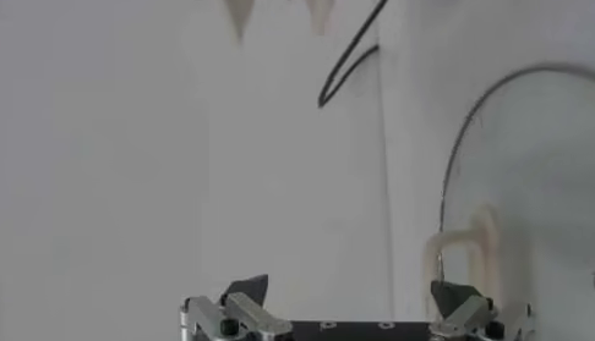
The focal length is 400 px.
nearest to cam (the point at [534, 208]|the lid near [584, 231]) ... lid near [584, 231]
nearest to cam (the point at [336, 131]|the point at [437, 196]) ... point at [437, 196]
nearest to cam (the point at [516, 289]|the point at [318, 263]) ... point at [516, 289]
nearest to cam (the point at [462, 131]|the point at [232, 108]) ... point at [462, 131]
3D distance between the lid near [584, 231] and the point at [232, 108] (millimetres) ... 498
